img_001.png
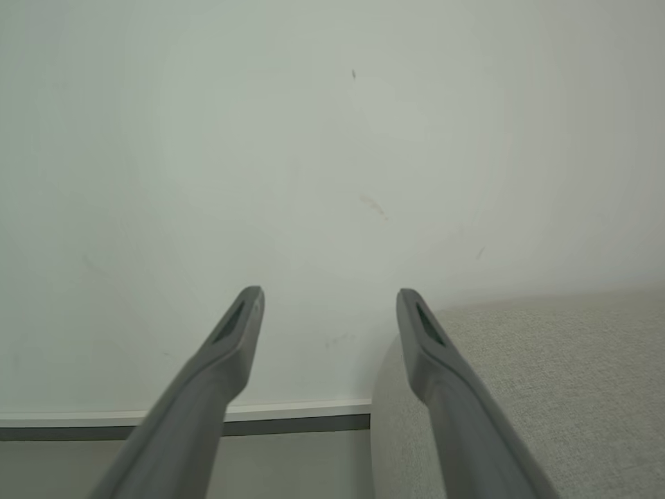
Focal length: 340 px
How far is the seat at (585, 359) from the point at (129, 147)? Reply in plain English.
It comes to 54.7 centimeters.
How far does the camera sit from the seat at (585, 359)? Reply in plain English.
Maybe 26.1 centimeters.
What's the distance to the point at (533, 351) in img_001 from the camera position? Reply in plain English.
The point at (533, 351) in img_001 sits about 28.2 centimeters away.
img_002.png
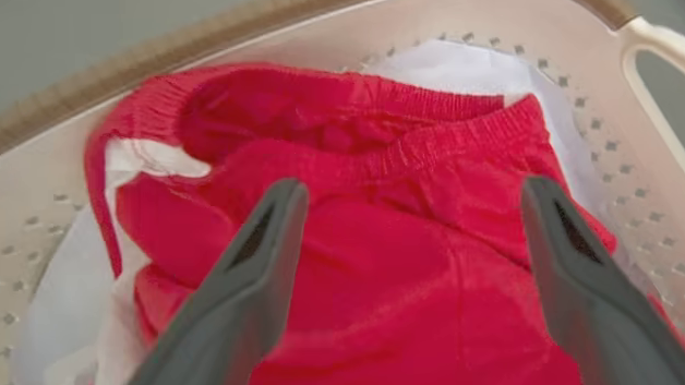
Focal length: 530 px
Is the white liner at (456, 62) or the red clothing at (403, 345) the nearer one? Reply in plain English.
Pretty sure it's the red clothing.
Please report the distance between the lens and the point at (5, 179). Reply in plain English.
About 20.4 centimeters.
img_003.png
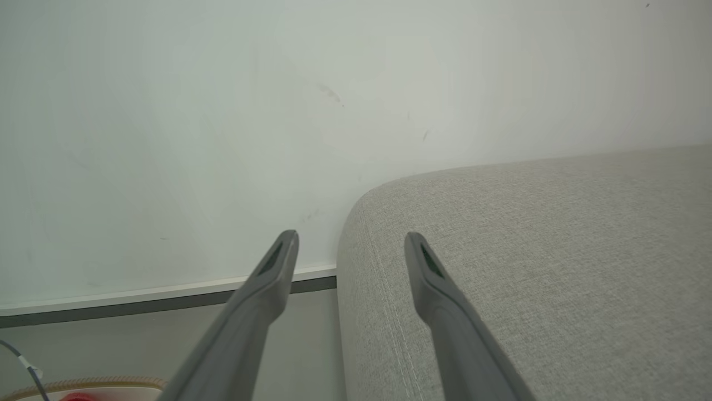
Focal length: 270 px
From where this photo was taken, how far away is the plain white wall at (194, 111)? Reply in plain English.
It's roughly 40.8 centimeters from the lens.
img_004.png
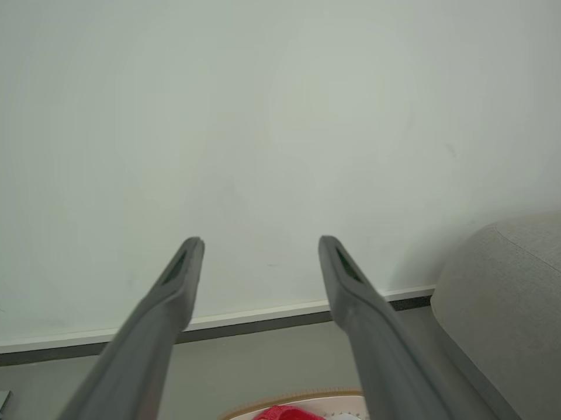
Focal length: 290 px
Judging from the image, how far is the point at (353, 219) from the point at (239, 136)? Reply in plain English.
Straight line: 29.4 centimeters.
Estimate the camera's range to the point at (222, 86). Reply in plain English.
The depth is 43.0 centimeters.
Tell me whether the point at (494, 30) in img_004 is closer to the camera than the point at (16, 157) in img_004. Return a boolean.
False
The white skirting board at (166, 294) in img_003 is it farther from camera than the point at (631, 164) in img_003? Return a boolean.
True
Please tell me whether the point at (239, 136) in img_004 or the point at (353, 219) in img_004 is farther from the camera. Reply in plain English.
It would be the point at (353, 219) in img_004.
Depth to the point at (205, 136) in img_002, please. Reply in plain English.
It's roughly 21.4 centimeters from the lens.
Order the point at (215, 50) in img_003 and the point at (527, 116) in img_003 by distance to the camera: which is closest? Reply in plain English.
The point at (215, 50) in img_003, it seems.
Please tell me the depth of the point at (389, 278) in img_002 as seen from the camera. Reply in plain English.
Its depth is about 19.7 centimeters.
